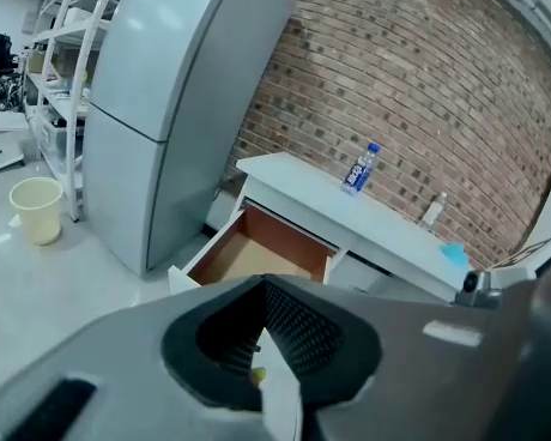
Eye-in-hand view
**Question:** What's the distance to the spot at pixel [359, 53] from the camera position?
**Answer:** 25 inches

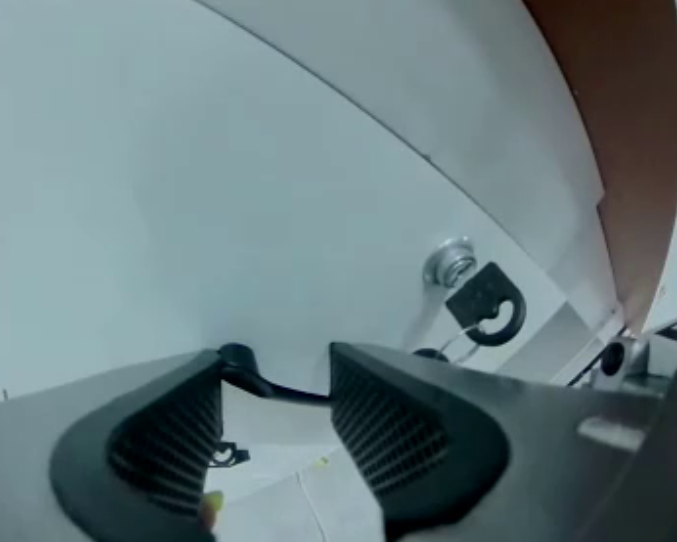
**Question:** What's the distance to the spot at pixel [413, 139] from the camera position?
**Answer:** 4 inches

